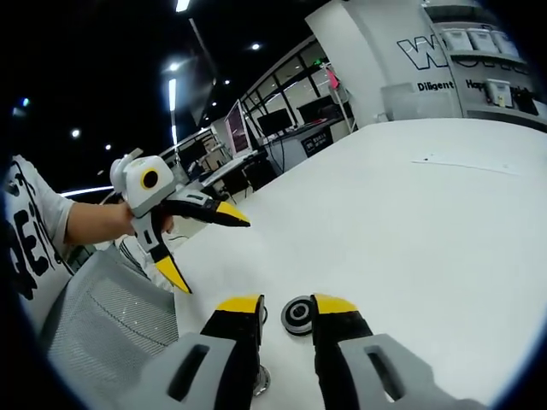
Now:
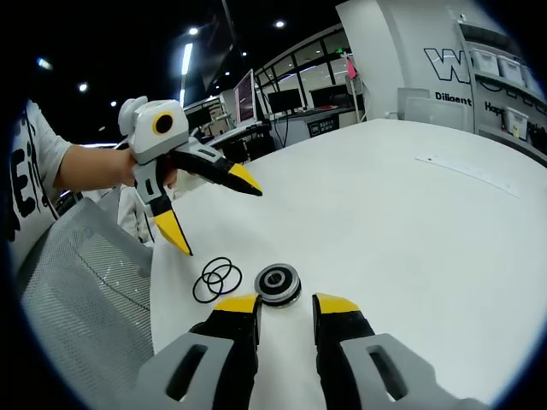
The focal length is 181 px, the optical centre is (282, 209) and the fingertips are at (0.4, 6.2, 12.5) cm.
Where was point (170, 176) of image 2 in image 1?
[167, 223]
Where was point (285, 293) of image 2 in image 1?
[309, 324]
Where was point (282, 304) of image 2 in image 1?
[307, 333]
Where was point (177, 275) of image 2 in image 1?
[189, 315]
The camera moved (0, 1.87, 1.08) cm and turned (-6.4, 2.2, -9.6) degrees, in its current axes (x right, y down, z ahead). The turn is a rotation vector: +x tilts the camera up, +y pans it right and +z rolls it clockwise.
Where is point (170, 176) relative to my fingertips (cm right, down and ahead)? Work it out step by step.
Match in image 1: (167, 223)
Lens distortion: too large to triangulate
Depth by eye ≈ 22.3 cm
Right of the camera ≈ -16.2 cm
Down from the camera ≈ -4.9 cm
From the fingertips = (right, down, depth) − fingertips = (-16.2, -4.9, 22.3) − (0.4, 6.2, 12.5) = (-16.6, -11.1, 9.8) cm
Would the fingertips close on that exact spot? no
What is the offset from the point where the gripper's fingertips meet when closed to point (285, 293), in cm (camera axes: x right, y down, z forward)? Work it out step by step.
Match in image 1: (309, 324)
Lens distortion: too large to triangulate
Depth by eye ≈ 14.2 cm
Right of the camera ≈ 0.3 cm
Down from the camera ≈ 7.1 cm
From the fingertips = (right, down, depth) − fingertips = (0.3, 7.1, 14.2) − (0.4, 6.2, 12.5) = (-0.1, 0.9, 1.7) cm
Would the fingertips close on that exact spot? no
